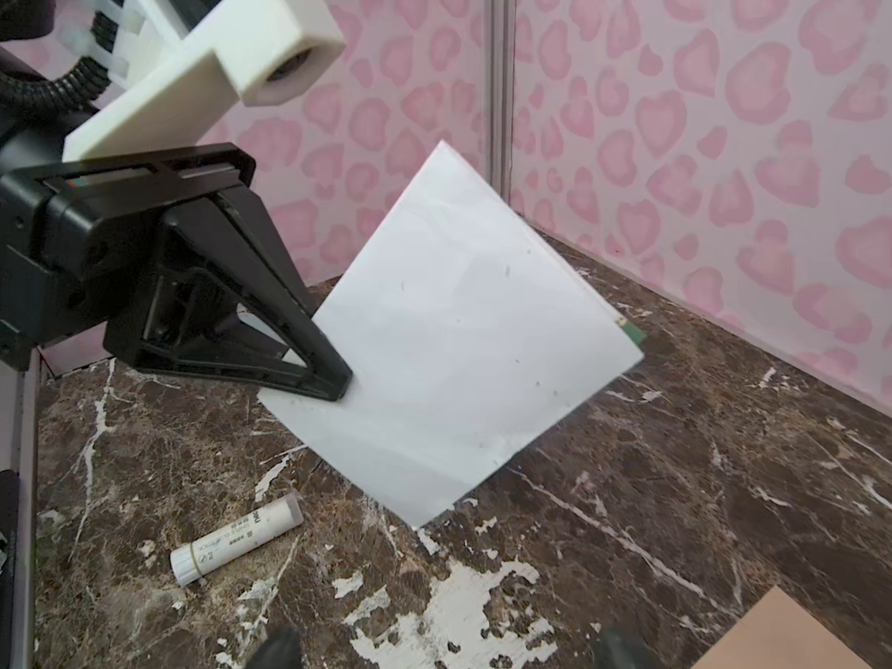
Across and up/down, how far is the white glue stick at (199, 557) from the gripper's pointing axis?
left by 18.5 cm / down by 23.2 cm
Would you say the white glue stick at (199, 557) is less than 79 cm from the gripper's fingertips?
yes
